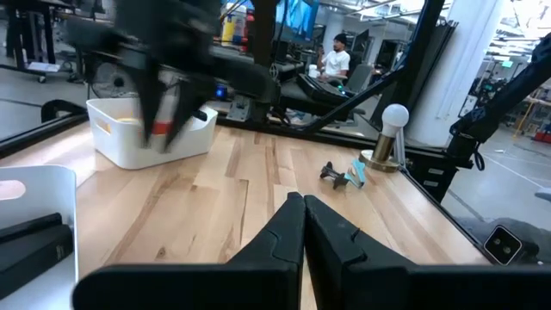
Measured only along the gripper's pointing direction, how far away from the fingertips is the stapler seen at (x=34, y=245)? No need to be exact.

12cm.

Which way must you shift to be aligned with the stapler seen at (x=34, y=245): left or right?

Left.

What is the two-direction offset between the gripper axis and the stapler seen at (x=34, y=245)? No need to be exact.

Left: 24cm; down: 11cm.

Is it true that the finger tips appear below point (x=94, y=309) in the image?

No.

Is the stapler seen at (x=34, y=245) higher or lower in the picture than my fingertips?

Lower.

